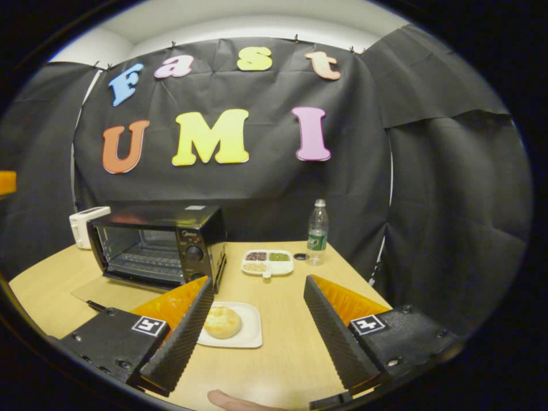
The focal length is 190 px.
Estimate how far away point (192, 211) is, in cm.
50.5
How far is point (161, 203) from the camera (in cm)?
81.4
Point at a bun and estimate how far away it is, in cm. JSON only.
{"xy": [223, 323], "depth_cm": 26.9}
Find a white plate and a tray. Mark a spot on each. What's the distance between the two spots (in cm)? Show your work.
White plate: at (246, 339), depth: about 24.9 cm
Tray: at (272, 267), depth: about 54.5 cm
Gap across the image: about 9.0 cm
Depth gap = 54.5 - 24.9 = 29.6 cm
Straight-line distance = sqrt(gap across the image^2 + depth gap^2) = sqrt(9.0^2 + 29.6^2) = 30.9 cm
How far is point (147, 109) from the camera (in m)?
0.743
